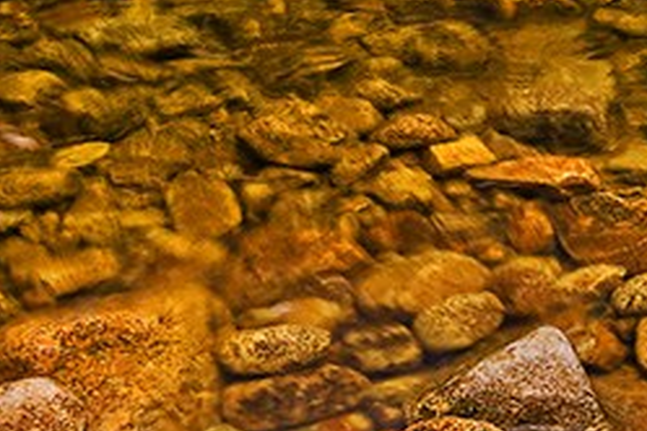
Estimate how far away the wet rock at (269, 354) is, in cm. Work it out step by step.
Endpoints: (219, 360), (332, 340)
Actual span: about 23.4 cm
Span in the image = sqrt((332 - 219)^2 + (360 - 340)^2) = 115 px
Focal length: about 1150 px
Distance from the camera = focal length * actual span / span in the image = 1150 * 23.4 / 115 = 234.0 cm
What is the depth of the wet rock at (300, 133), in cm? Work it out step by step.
Endpoints: (240, 128), (372, 126)
Actual span: about 34.7 cm
Span in the image = sqrt((372 - 240)^2 + (128 - 126)^2) = 132 px
Distance from the camera = focal length * actual span / span in the image = 1150 * 34.7 / 132 = 302.3 cm
